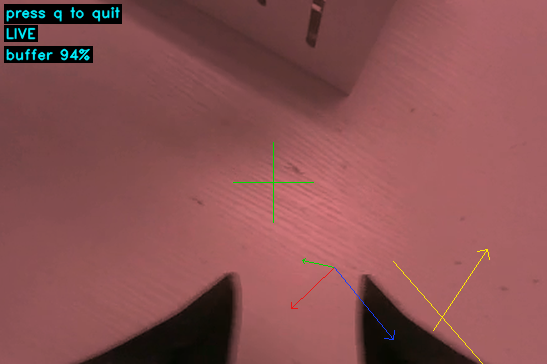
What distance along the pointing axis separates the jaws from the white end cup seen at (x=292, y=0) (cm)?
15.5 cm

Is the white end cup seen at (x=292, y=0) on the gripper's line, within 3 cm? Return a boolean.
True

